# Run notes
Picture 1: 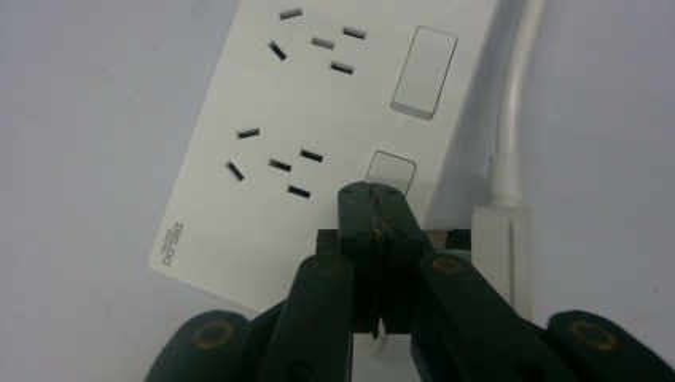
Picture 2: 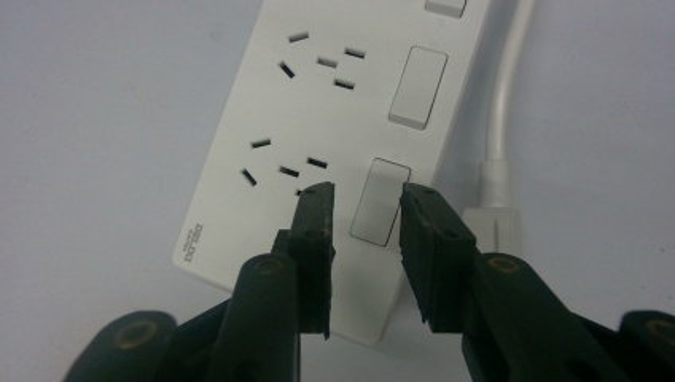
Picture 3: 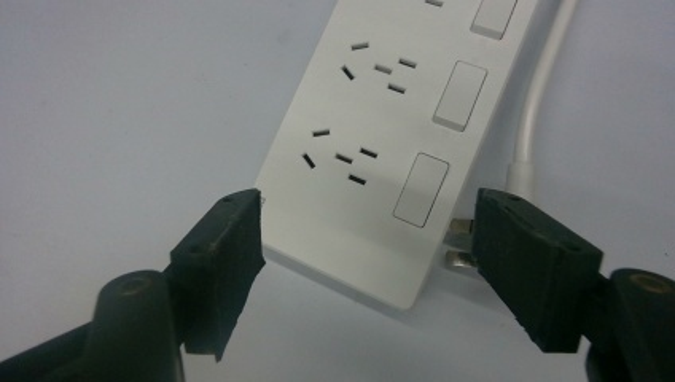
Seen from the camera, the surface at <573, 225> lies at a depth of 0.16 m.
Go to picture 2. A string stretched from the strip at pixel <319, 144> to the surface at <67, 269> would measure 0.14 m.
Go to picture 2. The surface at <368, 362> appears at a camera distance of 0.14 m.
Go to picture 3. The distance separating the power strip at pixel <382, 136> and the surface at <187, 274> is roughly 0.11 m.
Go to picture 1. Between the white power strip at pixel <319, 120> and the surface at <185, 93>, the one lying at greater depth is the surface at <185, 93>.
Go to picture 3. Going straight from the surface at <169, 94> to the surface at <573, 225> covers 0.22 m.
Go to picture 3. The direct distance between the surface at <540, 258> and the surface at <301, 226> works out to 0.10 m.
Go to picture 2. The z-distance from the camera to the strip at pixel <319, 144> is 0.13 m.
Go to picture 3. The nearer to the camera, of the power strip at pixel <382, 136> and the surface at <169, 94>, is the power strip at pixel <382, 136>.
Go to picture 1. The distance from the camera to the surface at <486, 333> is 0.05 m.
